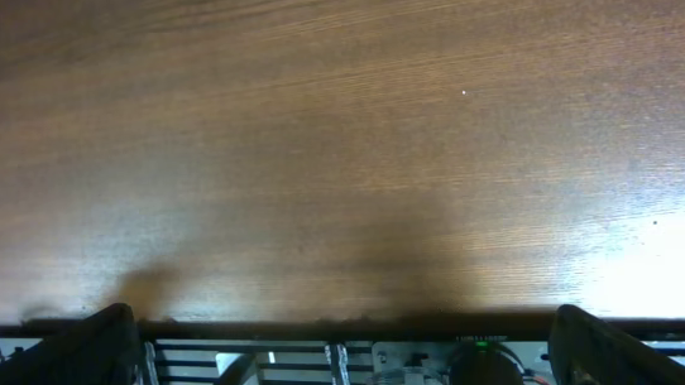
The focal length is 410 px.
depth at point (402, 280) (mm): 401
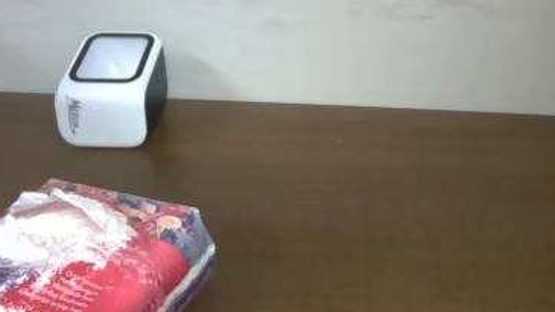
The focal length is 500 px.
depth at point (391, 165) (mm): 493
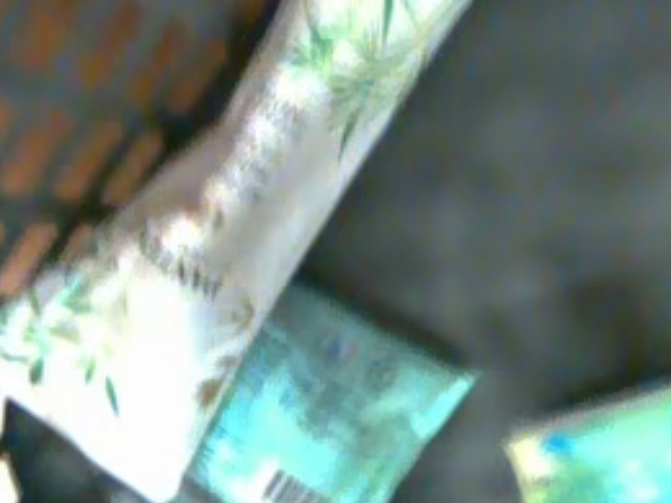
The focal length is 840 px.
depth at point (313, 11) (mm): 242
